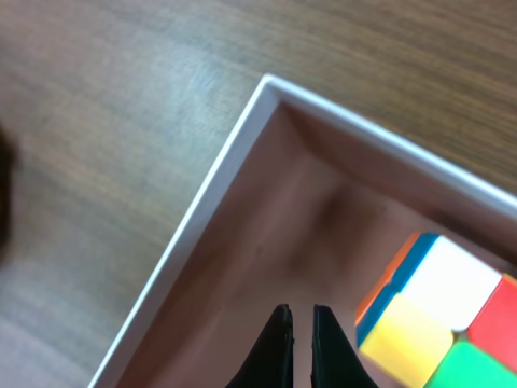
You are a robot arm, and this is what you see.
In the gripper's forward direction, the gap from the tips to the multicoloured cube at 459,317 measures 1.5 cm.
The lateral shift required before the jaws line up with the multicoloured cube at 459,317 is 5.1 cm to the right.
